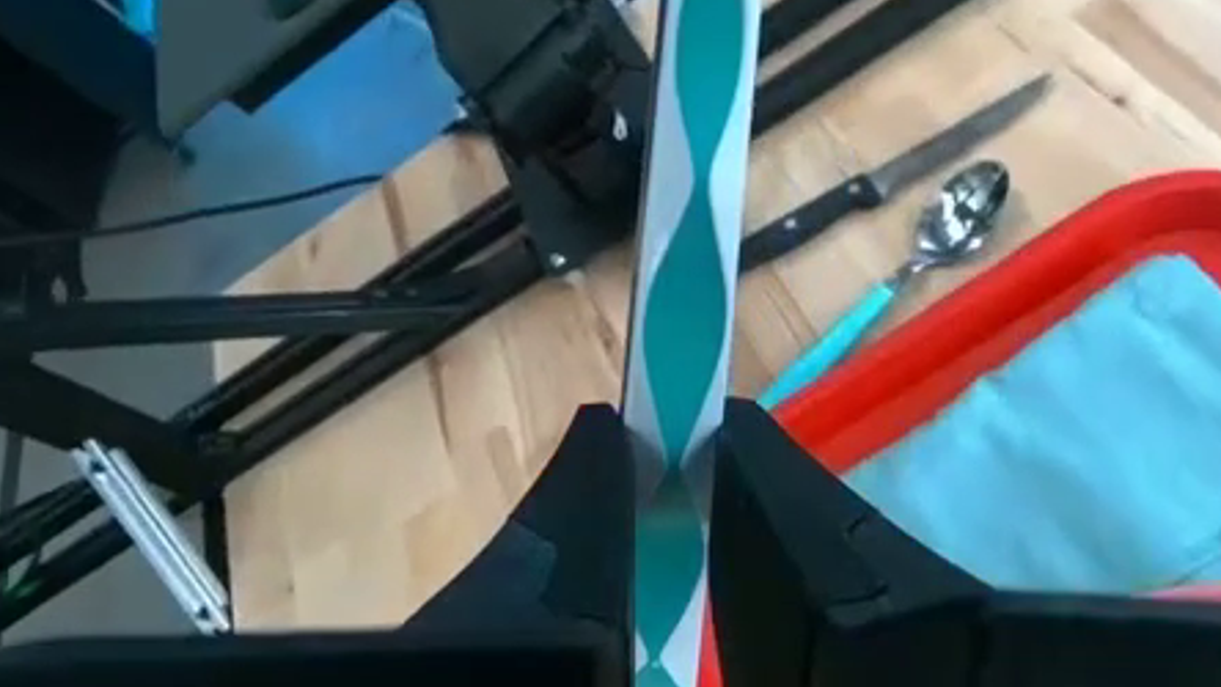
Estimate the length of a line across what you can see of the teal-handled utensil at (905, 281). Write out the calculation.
True size ≈ 13.6 cm
Edges: (828, 370), (1005, 167)
Size in pixels = sqrt((1005 - 828)^2 + (370 - 167)^2) = 269 px
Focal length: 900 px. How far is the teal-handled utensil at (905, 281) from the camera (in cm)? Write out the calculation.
Depth = focal length * true size / size in pixels = 900 * 13.6 / 269 = 45.5 cm
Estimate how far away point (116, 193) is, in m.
2.674
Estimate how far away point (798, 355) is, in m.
0.474
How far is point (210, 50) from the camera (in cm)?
83.6
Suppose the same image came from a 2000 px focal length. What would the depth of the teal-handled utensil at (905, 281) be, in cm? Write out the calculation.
Depth = focal length * true size / size in pixels = 2000 * 13.6 / 269 = 101.1 cm
